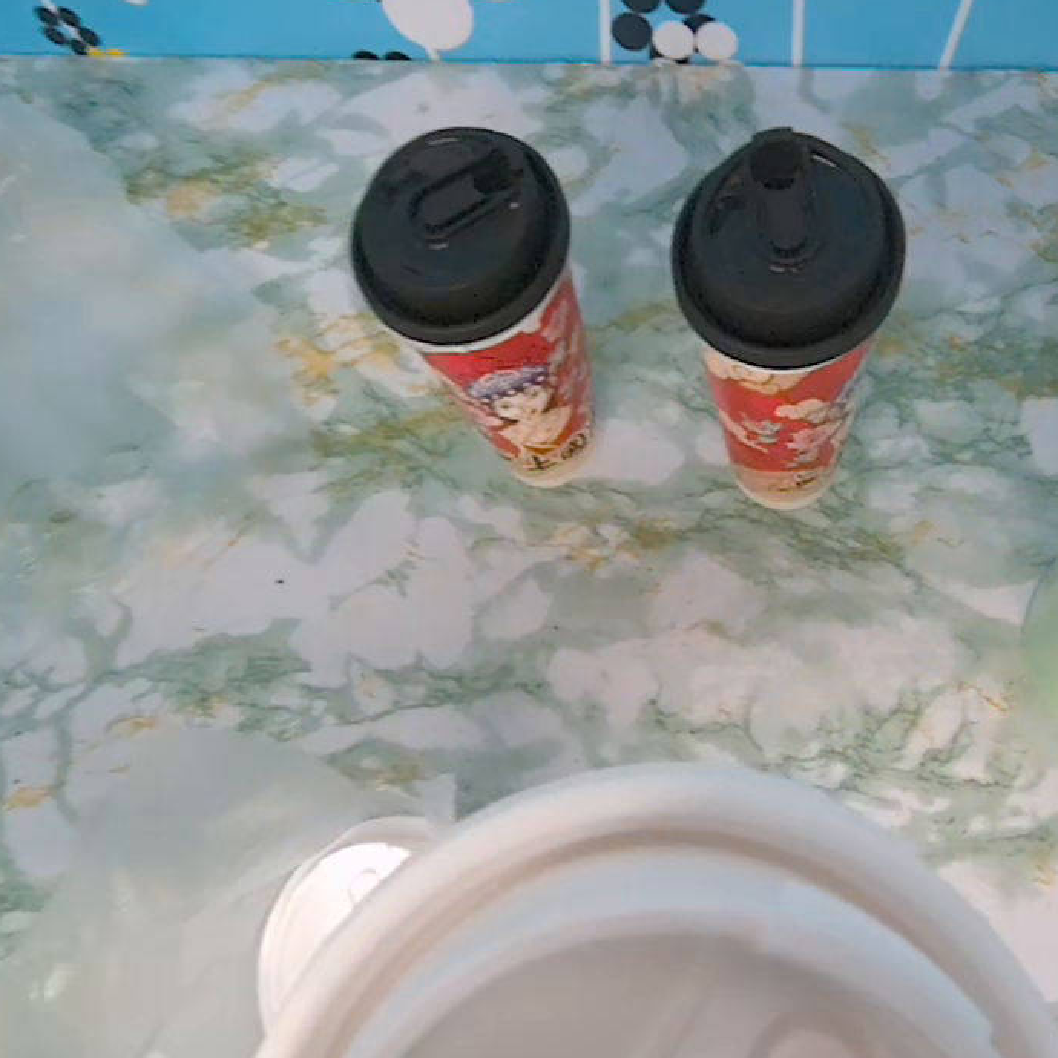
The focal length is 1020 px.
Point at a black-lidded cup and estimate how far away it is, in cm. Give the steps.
Pixel: (465, 218)
Endpoints: (383, 322), (576, 296)
Apparent size = √((576 - 383)² + (322 - 296)²) = 195 px
Physical size ≈ 7.8 cm
Distance = focal length · physical size / apparent size = 1020 · 7.8 / 195 = 40.8 cm
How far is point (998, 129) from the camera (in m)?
0.593
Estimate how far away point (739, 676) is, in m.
0.518
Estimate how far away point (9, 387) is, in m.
0.612
